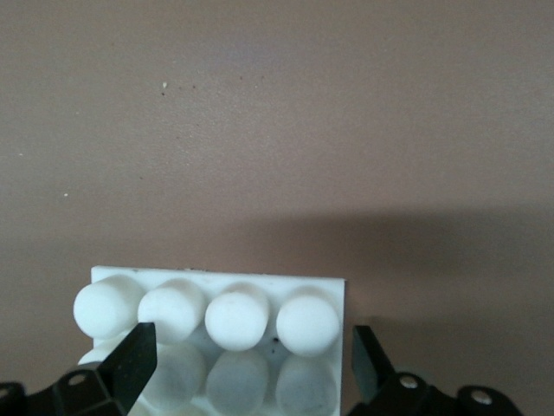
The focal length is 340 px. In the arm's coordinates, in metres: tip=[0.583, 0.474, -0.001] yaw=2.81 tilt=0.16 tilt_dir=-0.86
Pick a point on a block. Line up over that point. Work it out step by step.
Block: at (251, 342)
Where the gripper would land: (257, 331)
Gap right in the picture ≈ 0.001 m
Gap up in the picture ≈ 0.003 m
Picture right, in the arm's axes = (cos(yaw), sin(yaw)) = (cos(2.81), sin(2.81)) = (-0.946, 0.326)
Picture up, in the arm's axes = (-sin(yaw), cos(yaw)) = (-0.326, -0.946)
Move = gap right × picture right + gap up × picture up = 0.001 × (-0.946, 0.326) + 0.003 × (-0.326, -0.946) = (-0.002, -0.003) m
New position = tip + move = (0.583, 0.474) + (-0.002, -0.003) = (0.581, 0.471) m
Distance to move = √((-0.002)² + (-0.003)²) = 0.004 m
Lined up already (within 0.02 m)? 0.004 < 0.02, so yes
